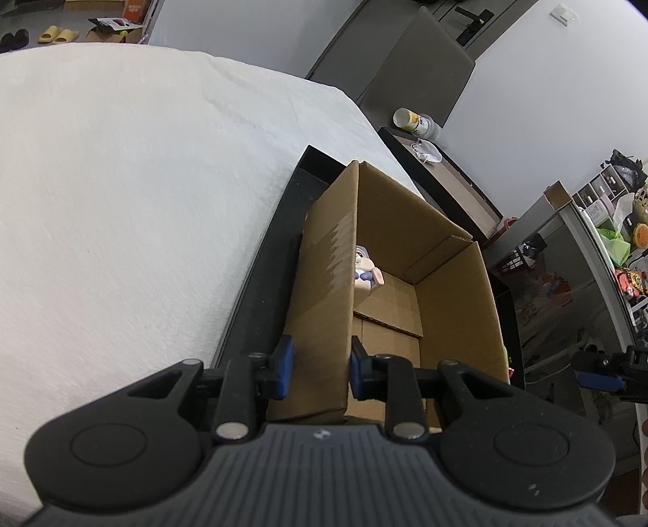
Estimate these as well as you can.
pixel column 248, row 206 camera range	0.292 meters
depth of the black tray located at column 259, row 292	0.240 meters
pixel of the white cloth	column 121, row 194
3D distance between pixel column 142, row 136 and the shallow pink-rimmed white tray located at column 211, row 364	shallow pink-rimmed white tray not found
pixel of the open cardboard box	column 388, row 259
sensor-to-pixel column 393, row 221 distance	0.269 meters
